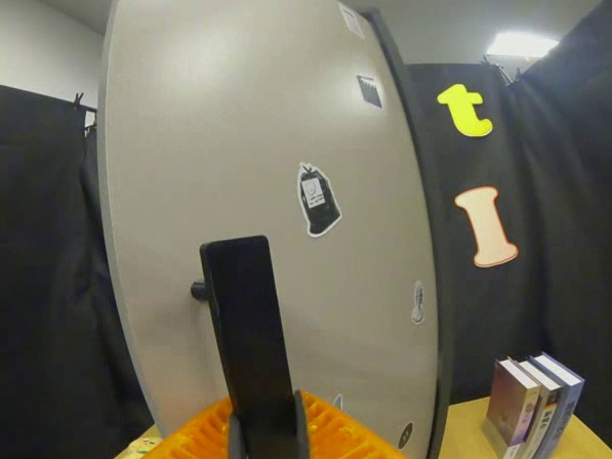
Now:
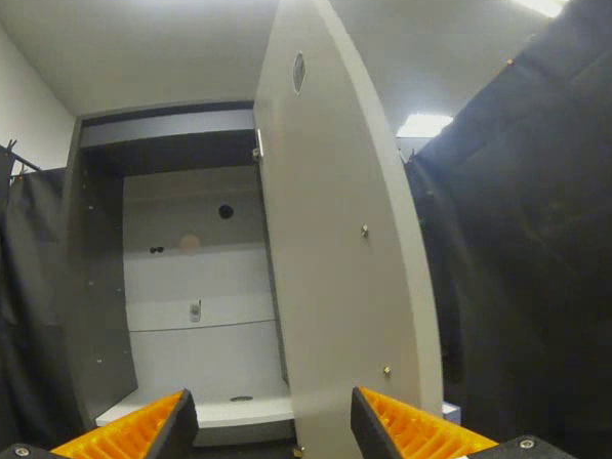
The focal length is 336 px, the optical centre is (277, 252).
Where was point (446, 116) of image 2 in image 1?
[552, 38]
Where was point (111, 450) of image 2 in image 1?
on the gripper
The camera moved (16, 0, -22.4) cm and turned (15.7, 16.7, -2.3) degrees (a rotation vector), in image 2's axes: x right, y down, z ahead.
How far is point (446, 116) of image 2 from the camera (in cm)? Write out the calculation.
Same point in image 1: (552, 38)
Lens distortion: too large to triangulate
Estimated depth ≈ 268.3 cm
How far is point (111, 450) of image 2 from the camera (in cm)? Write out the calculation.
Same point in image 1: it moves with the camera, so can't triangulate
Estimated depth ≈ 8.4 cm
